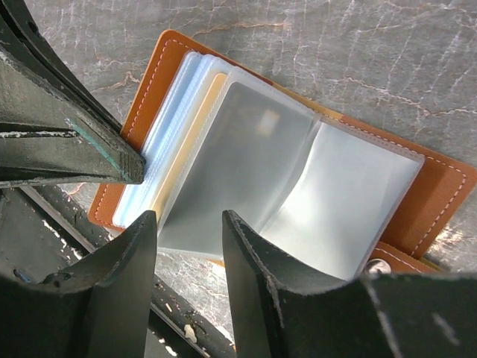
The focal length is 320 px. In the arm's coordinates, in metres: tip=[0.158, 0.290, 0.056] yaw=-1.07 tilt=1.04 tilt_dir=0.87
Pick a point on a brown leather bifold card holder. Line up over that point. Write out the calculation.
Brown leather bifold card holder: pixel (445, 180)
Going straight down, the gripper lands at: (193, 216)
Gap right in the image ≈ 0.099 m
Gap up in the image ≈ 0.015 m
Image right, in the arm's axes = (cos(yaw), sin(yaw)) = (cos(-1.07), sin(-1.07)) = (0.480, -0.877)
Image up, in the arm's axes = (-sin(yaw), cos(yaw)) = (0.877, 0.480)
Move = gap right × image right + gap up × image up = 0.099 × (0.480, -0.877) + 0.015 × (0.877, 0.480) = (0.061, -0.080) m
Goal = tip + move = (0.158, 0.290) + (0.061, -0.080) = (0.219, 0.210) m
Distance to move = √(0.061² + (-0.080)²) = 0.101 m
Lined up before the move (within 0.02 m)? 0.101 ≥ 0.02, so no
